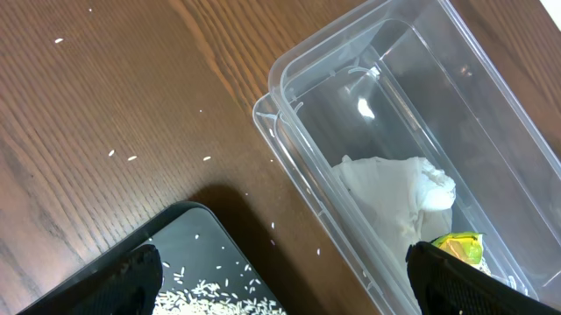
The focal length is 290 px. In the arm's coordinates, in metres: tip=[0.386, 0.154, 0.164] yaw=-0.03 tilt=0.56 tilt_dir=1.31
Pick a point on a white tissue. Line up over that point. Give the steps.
White tissue: at (401, 192)
Going straight down, the gripper lands at: (253, 209)
Gap right in the image: about 0.128 m
Gap up in the image: about 0.019 m
Image right, in the arm's axes = (cos(yaw), sin(yaw)) = (cos(-0.03), sin(-0.03)) = (1.000, -0.030)
Image up, in the arm's axes = (-sin(yaw), cos(yaw)) = (0.030, 1.000)
Move = gap right * image right + gap up * image up = 0.128 * (1.000, -0.030) + 0.019 * (0.030, 1.000) = (0.129, 0.015) m
Target = tip + move = (0.386, 0.154) + (0.129, 0.015) = (0.515, 0.169) m
Distance to move = sqrt(0.129^2 + 0.015^2) = 0.130 m
Lined up before the move (within 0.02 m)? 0.130 >= 0.02, so no
